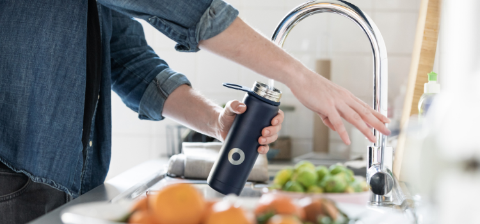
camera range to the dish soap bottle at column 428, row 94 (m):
1.4
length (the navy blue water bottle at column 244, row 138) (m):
0.2
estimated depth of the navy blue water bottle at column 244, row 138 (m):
1.1
